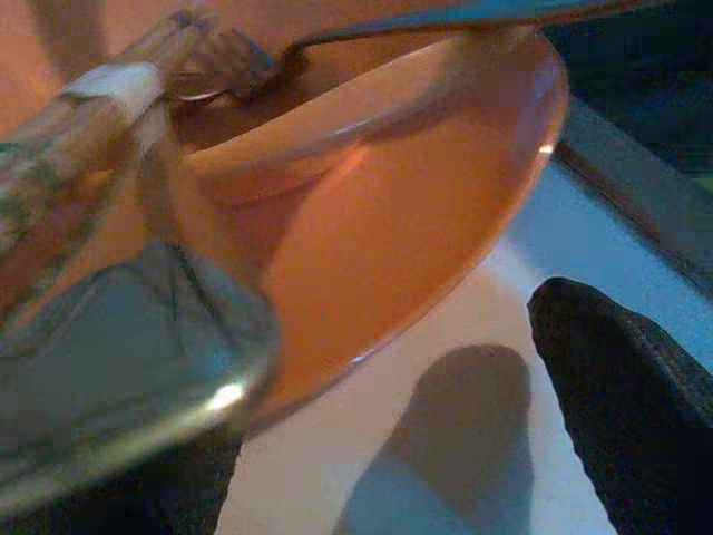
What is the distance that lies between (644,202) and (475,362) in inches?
3.23

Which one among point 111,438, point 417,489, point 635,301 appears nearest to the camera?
point 111,438

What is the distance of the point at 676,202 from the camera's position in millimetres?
141

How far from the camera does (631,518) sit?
6.7cm

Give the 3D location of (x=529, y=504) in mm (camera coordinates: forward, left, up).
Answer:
(94, -35, -47)

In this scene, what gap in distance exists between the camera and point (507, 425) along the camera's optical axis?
10.3cm

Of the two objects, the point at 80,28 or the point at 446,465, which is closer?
the point at 446,465

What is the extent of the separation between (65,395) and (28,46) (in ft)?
0.468

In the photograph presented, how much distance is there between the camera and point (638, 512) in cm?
6.5

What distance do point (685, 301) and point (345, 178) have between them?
0.103 m

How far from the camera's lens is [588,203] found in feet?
0.465

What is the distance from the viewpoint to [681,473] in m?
0.059

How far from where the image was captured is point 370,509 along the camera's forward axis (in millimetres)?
96

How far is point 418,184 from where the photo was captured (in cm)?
13.6

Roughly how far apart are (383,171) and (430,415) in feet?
0.251

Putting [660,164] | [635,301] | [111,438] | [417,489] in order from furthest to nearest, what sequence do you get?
1. [660,164]
2. [635,301]
3. [417,489]
4. [111,438]

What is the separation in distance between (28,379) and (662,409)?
0.090m

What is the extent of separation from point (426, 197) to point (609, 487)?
3.34 inches

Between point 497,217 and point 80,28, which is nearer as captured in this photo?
point 497,217

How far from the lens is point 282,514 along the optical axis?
0.095m

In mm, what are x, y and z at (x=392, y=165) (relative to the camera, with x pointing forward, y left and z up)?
(143, -10, 35)

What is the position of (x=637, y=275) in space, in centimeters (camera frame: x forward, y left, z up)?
(12.7, -7.8, 0.0)

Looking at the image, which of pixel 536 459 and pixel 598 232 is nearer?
pixel 536 459
